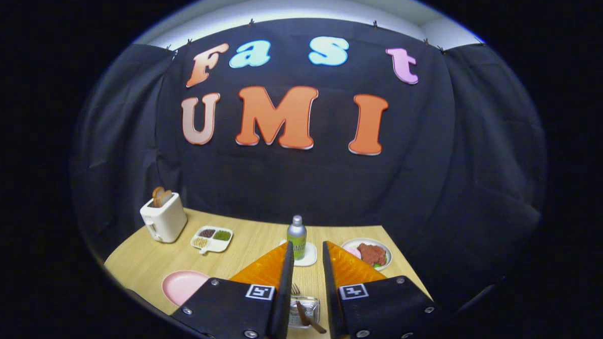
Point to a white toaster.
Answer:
(162, 217)

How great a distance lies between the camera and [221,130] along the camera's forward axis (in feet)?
2.370

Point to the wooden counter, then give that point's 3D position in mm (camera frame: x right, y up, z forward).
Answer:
(254, 240), at (-189, -321, 584)

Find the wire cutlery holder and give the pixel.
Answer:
(304, 310)

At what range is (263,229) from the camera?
670 mm

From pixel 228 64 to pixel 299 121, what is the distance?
1.758 feet

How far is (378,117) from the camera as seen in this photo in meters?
0.619

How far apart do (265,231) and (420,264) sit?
830 millimetres

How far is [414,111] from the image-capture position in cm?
57.9

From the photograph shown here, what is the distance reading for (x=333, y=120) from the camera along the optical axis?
0.650 m

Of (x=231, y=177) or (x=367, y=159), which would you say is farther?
(x=231, y=177)

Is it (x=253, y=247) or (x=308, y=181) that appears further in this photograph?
(x=308, y=181)

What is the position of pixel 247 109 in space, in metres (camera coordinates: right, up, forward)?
(-0.243, 0.312, 0.674)

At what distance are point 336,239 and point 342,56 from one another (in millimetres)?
907

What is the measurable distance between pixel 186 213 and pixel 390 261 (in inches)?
37.87

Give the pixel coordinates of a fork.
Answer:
[295, 288]

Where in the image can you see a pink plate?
[180, 285]

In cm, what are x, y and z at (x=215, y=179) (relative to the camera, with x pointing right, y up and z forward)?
(-46.6, -6.0, 81.4)

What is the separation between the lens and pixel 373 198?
0.741 meters

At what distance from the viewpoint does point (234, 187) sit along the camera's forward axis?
0.813 m

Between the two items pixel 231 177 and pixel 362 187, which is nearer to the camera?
pixel 362 187

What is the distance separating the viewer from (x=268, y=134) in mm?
703

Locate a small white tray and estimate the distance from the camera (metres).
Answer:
(212,238), 0.525 metres
